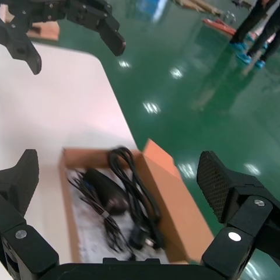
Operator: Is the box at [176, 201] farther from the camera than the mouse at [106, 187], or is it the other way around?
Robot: The box.
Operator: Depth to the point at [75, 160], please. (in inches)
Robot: 19.9 in.
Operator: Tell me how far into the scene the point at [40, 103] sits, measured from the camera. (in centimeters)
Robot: 61.4 cm.
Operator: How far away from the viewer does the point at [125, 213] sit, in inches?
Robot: 18.6 in.
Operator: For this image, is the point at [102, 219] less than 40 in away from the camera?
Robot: Yep.
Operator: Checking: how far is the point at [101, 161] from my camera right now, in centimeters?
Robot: 53.8 cm.
